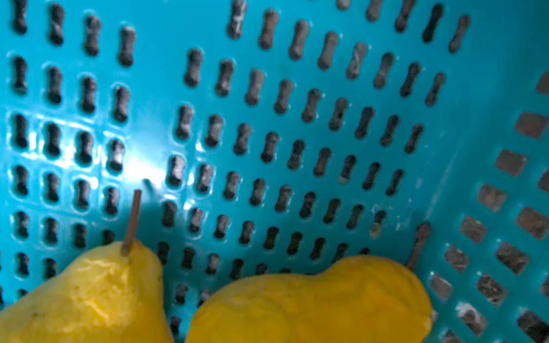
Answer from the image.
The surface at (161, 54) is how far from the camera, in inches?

Approximately 3.7 inches

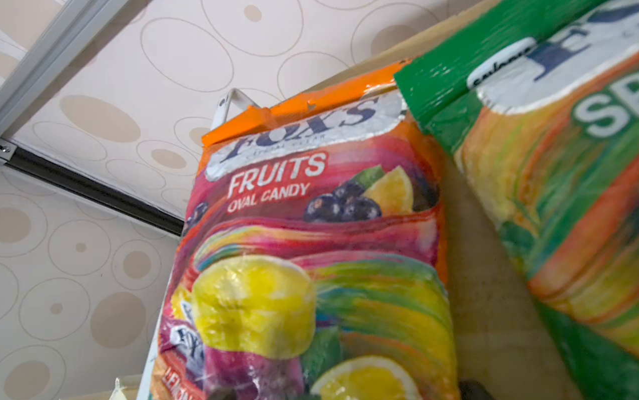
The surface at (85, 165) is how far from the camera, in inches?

Approximately 26.7 inches

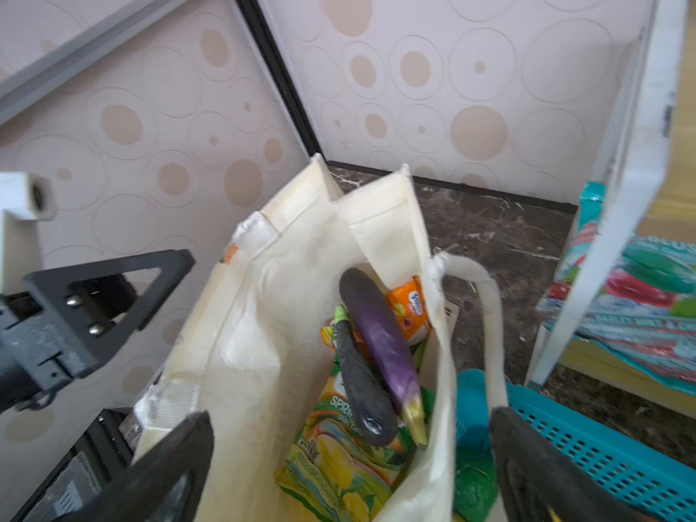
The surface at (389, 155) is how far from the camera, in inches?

Approximately 27.4 inches

